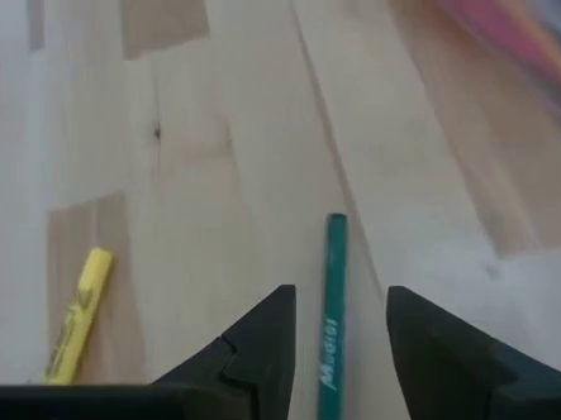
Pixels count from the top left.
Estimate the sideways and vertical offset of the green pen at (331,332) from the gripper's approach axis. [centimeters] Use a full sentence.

The sideways and vertical offset from the gripper's axis to the green pen at (331,332) is 0.1cm left and 3.0cm down.

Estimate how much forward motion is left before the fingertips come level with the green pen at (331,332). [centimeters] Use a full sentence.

Projected onto the approach axis, the distance from the fingertips to the green pen at (331,332) comes to 3.0cm.

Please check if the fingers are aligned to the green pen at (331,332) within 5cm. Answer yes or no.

yes

